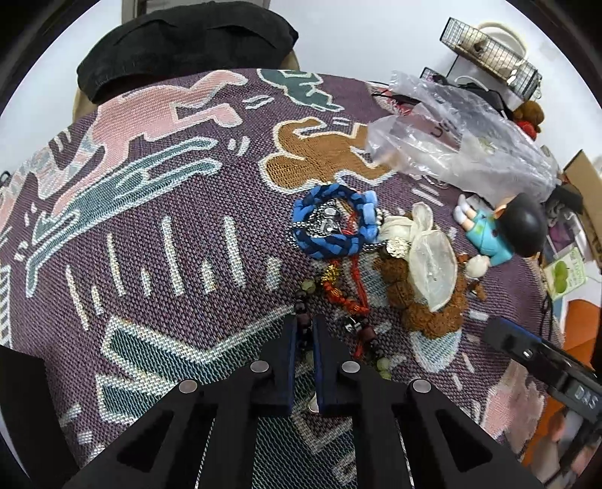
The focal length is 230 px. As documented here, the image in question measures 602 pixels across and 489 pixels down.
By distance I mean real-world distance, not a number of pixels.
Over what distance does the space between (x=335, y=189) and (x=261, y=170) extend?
6.3 centimetres

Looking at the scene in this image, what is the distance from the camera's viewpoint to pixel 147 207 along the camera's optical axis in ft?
0.467

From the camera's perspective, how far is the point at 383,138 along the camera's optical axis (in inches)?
7.18

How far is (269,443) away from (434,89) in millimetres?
416

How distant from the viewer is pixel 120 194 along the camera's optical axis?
5.59 inches

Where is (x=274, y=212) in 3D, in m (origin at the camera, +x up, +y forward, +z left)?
(0.035, 0.161, 0.020)

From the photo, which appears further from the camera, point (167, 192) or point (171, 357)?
point (167, 192)

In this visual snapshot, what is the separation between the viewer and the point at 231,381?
7.1cm

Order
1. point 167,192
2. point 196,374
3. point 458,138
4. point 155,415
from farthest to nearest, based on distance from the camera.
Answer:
point 458,138 > point 167,192 > point 196,374 > point 155,415

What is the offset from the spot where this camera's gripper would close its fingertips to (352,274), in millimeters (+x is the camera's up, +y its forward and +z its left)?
(27, 19, -32)

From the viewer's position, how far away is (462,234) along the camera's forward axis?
0.196 metres

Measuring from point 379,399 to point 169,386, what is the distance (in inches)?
4.13

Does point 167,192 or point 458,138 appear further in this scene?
point 458,138

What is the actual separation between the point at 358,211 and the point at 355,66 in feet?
3.018

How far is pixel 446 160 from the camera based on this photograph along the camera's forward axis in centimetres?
18.1

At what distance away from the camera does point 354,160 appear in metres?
0.208

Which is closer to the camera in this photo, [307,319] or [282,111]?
[307,319]

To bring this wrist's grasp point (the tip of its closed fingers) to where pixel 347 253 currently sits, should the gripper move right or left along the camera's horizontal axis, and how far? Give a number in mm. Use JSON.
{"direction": "right", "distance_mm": 27}

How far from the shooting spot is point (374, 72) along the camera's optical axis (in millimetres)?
631

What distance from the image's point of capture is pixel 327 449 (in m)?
0.096

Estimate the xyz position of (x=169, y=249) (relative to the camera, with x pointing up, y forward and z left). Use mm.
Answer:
(8, 132, 86)

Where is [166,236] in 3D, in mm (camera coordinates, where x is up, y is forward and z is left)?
(17, 136, 92)

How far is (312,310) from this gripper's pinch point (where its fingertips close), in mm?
9

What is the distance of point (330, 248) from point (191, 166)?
136 millimetres

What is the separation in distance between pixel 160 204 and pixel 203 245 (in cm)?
5.5

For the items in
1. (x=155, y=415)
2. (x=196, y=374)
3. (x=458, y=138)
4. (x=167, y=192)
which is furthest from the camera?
(x=458, y=138)

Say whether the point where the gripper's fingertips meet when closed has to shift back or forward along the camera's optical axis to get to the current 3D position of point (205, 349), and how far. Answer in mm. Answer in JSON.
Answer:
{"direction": "back", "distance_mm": 19}
